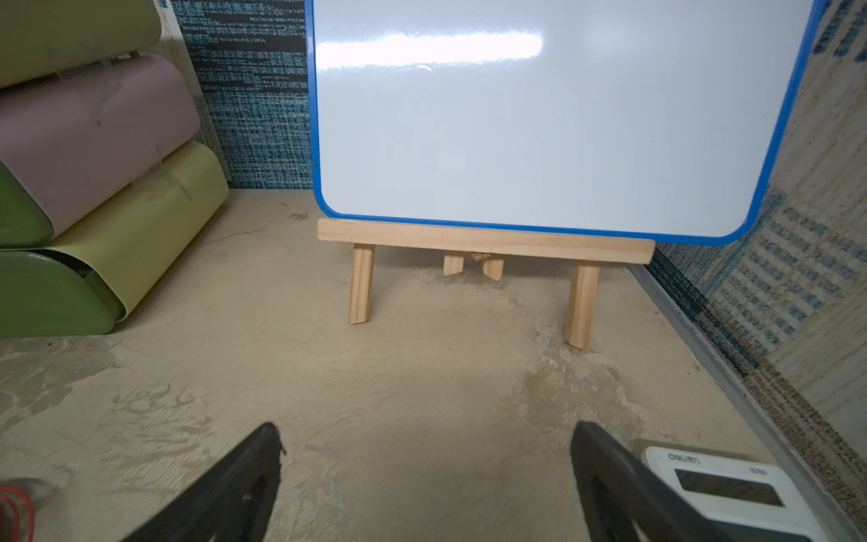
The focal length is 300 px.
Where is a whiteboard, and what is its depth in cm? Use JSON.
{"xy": [552, 117], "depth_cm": 19.5}
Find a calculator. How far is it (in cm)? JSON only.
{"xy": [723, 487], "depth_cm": 17.1}
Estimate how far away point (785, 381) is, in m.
0.233
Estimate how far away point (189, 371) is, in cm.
22.5
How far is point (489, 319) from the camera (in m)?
0.269
